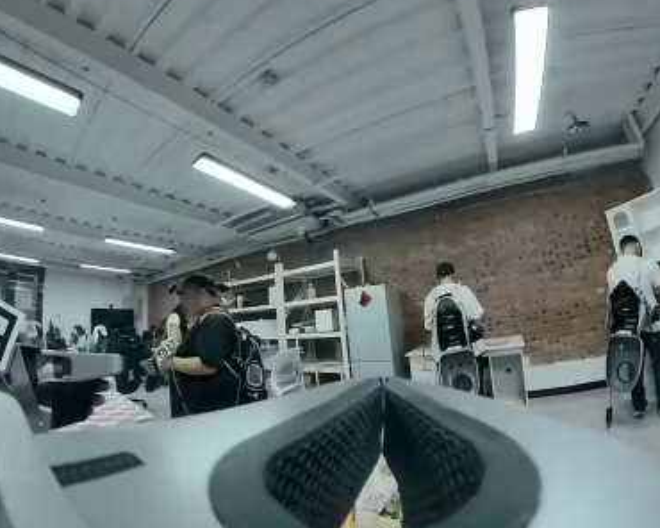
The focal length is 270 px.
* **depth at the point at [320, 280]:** 4.20 metres.
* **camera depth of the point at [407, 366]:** 3.16 metres.
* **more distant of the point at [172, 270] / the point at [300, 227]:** The point at [172, 270].
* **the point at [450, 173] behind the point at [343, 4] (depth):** 2.00 metres.
